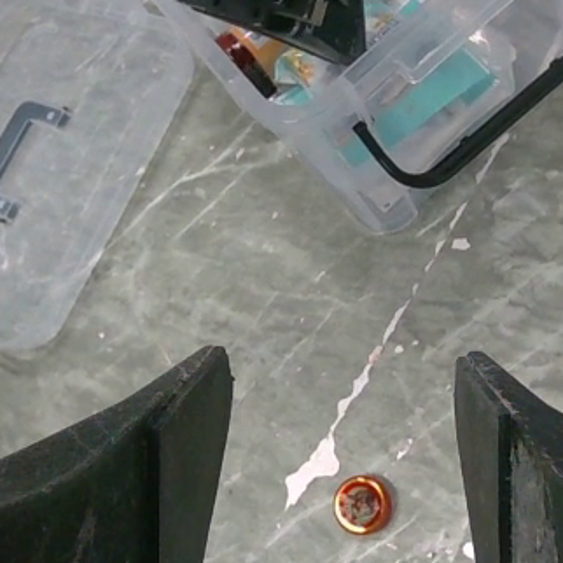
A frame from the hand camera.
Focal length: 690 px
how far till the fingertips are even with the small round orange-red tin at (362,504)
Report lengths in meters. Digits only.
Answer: 0.037
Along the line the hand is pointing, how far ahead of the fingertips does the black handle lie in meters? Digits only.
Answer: 0.148
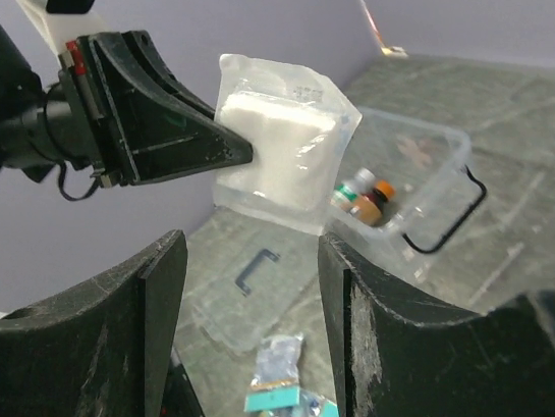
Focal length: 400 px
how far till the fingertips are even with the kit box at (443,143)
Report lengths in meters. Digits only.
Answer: 0.276
